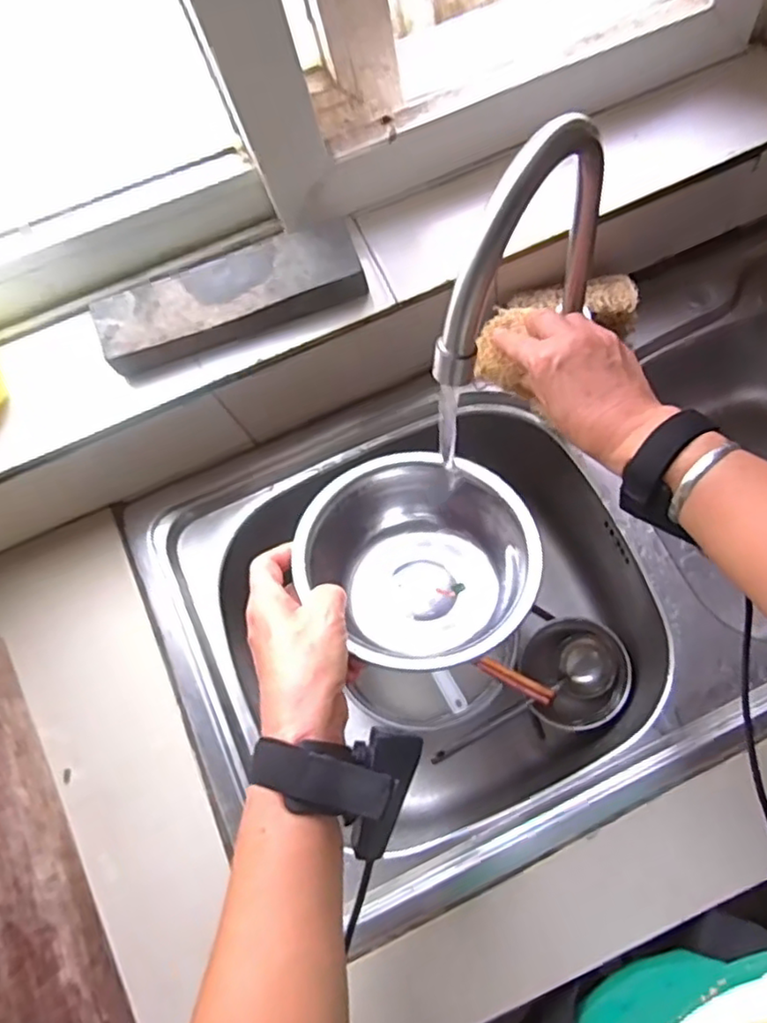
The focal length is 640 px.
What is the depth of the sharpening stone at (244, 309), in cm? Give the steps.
Opposite edges: (99, 342), (356, 251)
True size ≈ 21.4 cm
Apparent size = √((356 − 99)² + (342 − 251)²) = 273 px
Distance = focal length × true size ÷ apparent size = 640 × 21.4 ÷ 273 = 50.2 cm
